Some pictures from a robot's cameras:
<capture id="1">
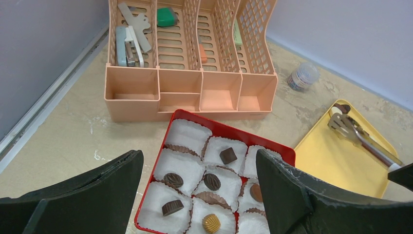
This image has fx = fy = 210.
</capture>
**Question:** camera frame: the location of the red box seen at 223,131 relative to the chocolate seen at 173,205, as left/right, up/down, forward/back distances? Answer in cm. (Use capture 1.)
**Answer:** right 8.4, up 11.9 and forward 6.2

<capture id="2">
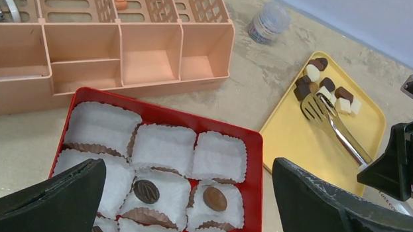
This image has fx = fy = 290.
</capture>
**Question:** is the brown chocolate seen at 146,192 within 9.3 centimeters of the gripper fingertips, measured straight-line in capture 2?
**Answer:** No.

